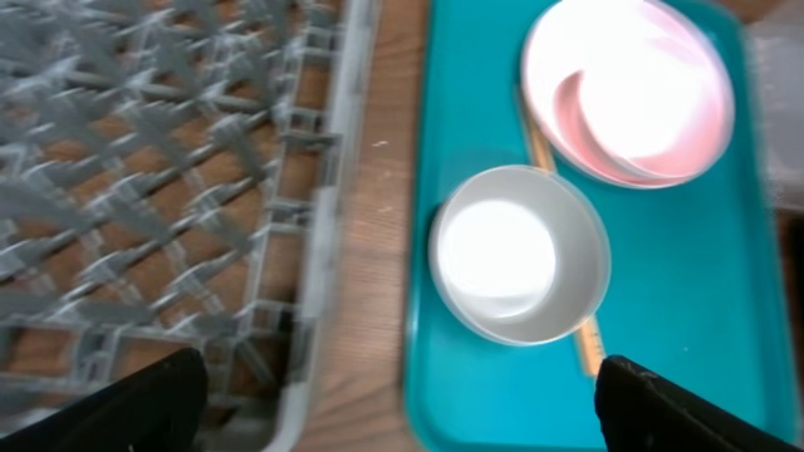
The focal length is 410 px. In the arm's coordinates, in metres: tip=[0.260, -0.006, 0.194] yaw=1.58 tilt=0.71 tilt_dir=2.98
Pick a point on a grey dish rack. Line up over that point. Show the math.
Grey dish rack: at (146, 63)
Going straight down, the gripper lands at: (357, 341)
Gap right in the picture ≈ -0.163 m
Gap up in the picture ≈ 0.196 m
Picture right, in the arm's axes = (cos(yaw), sin(yaw)) = (cos(1.58), sin(1.58)) = (-0.009, 1.000)
Picture up, in the arm's axes = (-sin(yaw), cos(yaw)) = (-1.000, -0.009)
Move = gap right · picture right + gap up · picture up = -0.163 · (-0.009, 1.000) + 0.196 · (-1.000, -0.009) = (-0.195, -0.165) m
Target = tip + move = (0.260, -0.006) + (-0.195, -0.165) = (0.065, -0.171) m
Distance to move = √((-0.195)² + (-0.165)²) = 0.255 m
Lined up already (within 0.02 m)? 0.255 ≥ 0.02, so no
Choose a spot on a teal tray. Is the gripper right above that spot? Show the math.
Teal tray: at (694, 313)
Going straight down, the gripper lands at: (357, 341)
Gap right in the picture ≈ 0.271 m
Gap up in the picture ≈ 0.024 m
Picture right, in the arm's axes = (cos(yaw), sin(yaw)) = (cos(1.58), sin(1.58)) = (-0.009, 1.000)
Picture up, in the arm's axes = (-sin(yaw), cos(yaw)) = (-1.000, -0.009)
Move = gap right · picture right + gap up · picture up = 0.271 · (-0.009, 1.000) + 0.024 · (-1.000, -0.009) = (-0.026, 0.271) m
Target = tip + move = (0.260, -0.006) + (-0.026, 0.271) = (0.234, 0.265) m
Distance to move = √((-0.026)² + 0.271²) = 0.272 m
Lined up (within 0.02 m)? 0.272 ≥ 0.02, so no
